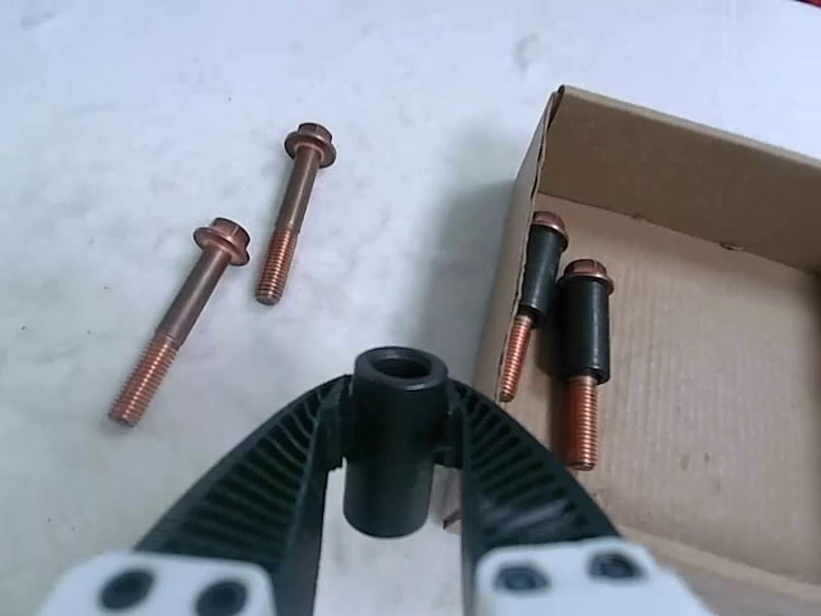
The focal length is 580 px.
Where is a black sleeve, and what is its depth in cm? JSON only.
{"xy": [395, 449], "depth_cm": 11.9}
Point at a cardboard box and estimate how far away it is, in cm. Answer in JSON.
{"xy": [667, 154], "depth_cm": 21.7}
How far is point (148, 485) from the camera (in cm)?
17.9
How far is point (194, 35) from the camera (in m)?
0.275
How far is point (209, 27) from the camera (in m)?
0.280
